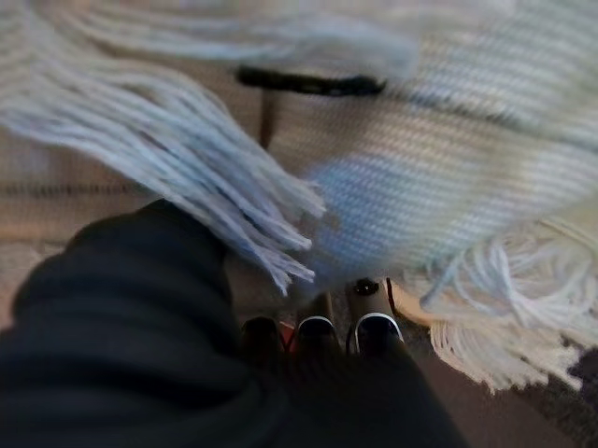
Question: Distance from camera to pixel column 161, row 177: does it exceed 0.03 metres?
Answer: Yes.

